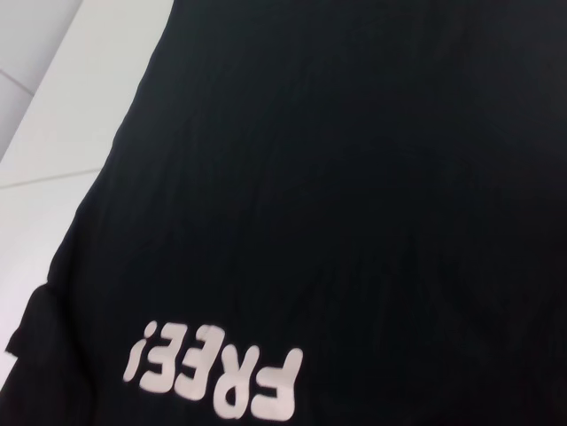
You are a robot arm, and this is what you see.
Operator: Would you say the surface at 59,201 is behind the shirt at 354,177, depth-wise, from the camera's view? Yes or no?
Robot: Yes.
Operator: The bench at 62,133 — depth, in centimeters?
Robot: About 74.1 centimeters.
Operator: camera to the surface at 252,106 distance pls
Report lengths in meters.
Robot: About 0.520 meters.
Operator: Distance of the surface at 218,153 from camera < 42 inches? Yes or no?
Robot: Yes.
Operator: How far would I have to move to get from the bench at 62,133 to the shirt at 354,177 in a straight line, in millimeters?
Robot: About 502 millimeters.
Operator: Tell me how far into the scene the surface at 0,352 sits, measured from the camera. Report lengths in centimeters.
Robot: About 56.3 centimeters.
